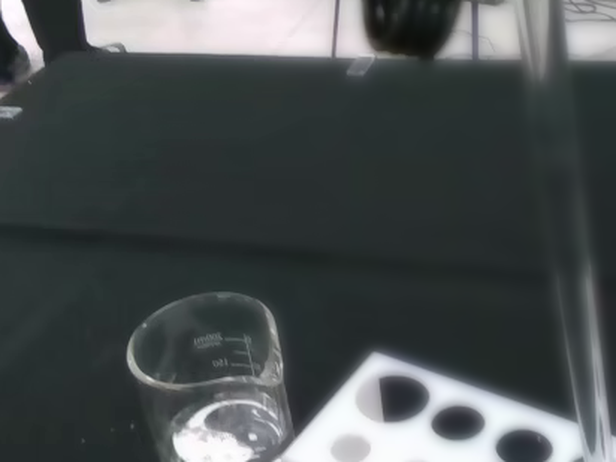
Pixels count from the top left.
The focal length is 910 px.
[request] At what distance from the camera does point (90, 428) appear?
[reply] Somewhere near 20.6 in.
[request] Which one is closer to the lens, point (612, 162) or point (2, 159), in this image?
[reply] point (612, 162)
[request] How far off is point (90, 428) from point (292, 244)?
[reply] About 7.8 in, straight-line.
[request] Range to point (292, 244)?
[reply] I'd estimate 25.6 in.
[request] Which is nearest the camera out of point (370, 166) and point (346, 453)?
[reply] point (346, 453)
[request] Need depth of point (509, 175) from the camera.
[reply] I'd say 27.3 in.
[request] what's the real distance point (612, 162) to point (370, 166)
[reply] ~7.4 in
